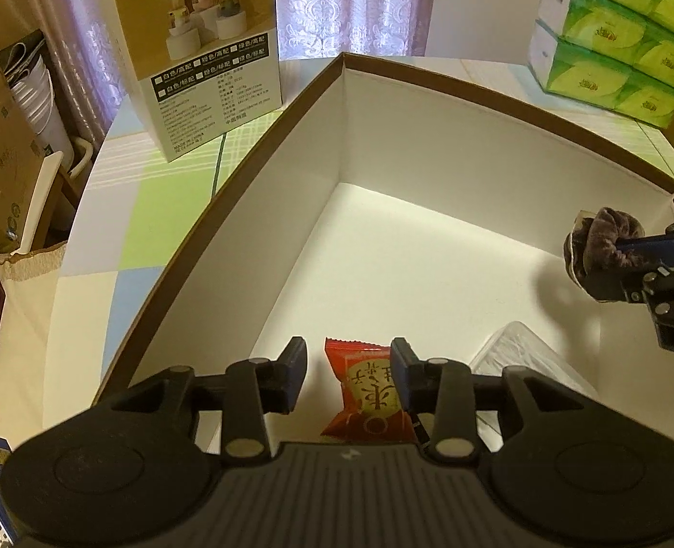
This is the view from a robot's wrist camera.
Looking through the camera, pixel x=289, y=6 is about 98 centimeters away.
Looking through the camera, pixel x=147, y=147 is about 31 centimeters away.
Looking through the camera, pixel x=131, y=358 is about 10 centimeters away.
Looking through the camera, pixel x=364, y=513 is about 5 centimeters away.
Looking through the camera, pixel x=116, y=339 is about 22 centimeters away.
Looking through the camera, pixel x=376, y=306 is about 24 centimeters away.
